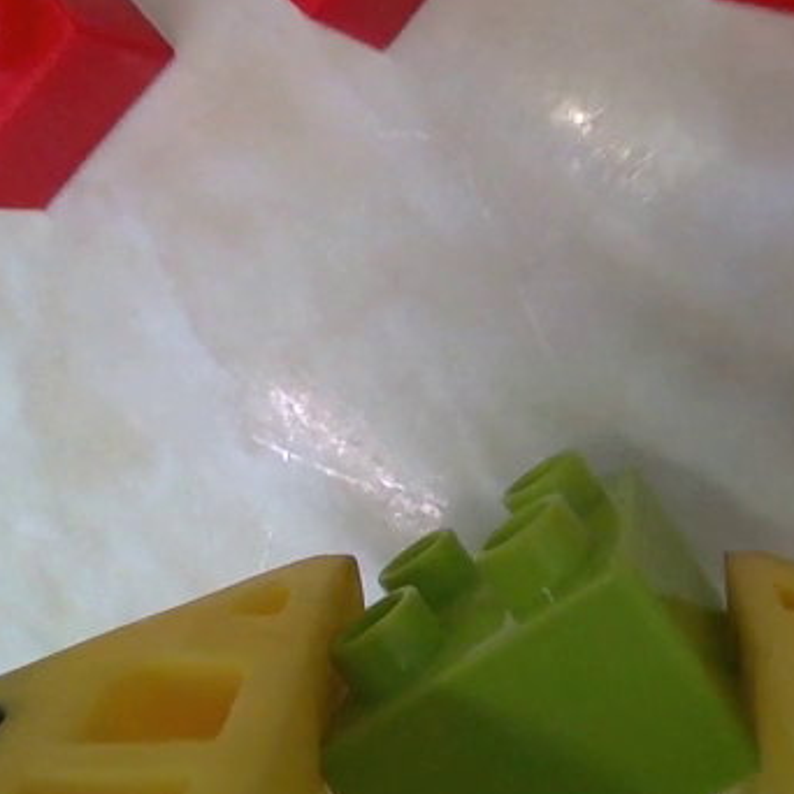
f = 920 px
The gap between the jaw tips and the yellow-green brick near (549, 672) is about 0.7 in.
